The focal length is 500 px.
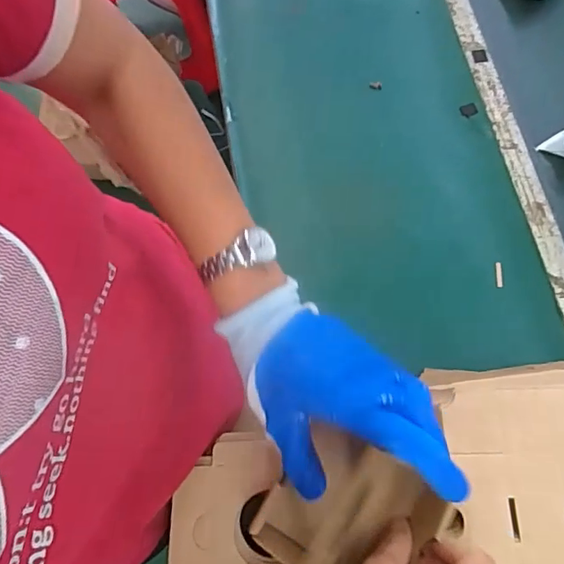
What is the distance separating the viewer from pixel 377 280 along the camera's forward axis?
0.649 meters

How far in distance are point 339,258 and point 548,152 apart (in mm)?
313

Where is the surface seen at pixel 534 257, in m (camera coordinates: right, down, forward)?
(0.310, -0.032, 0.593)

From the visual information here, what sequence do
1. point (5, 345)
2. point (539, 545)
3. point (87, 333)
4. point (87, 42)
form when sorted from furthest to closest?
1. point (539, 545)
2. point (87, 42)
3. point (87, 333)
4. point (5, 345)

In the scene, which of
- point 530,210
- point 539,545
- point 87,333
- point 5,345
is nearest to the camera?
point 5,345

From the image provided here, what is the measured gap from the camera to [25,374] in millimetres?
208

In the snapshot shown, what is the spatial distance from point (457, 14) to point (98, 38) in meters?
0.568

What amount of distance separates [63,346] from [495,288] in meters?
0.510

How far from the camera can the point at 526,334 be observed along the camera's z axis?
22.08 inches

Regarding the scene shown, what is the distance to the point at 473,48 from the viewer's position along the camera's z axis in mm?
665

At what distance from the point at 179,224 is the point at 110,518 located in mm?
187

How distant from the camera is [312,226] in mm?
688

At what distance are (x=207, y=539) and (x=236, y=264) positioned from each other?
0.210 m

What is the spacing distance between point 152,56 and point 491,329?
1.518 ft

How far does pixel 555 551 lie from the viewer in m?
0.394

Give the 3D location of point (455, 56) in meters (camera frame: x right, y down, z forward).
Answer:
(0.249, -0.324, 0.666)

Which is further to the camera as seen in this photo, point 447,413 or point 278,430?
point 447,413

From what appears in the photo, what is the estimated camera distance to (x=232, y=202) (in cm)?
35.8

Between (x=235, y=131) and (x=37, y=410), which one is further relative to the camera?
(x=235, y=131)

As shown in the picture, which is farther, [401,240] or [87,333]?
[401,240]

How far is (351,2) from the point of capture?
71.4 centimetres

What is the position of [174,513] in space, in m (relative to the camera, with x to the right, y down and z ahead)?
(-0.079, 0.169, 0.394)

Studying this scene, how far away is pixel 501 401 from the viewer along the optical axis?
0.420 metres
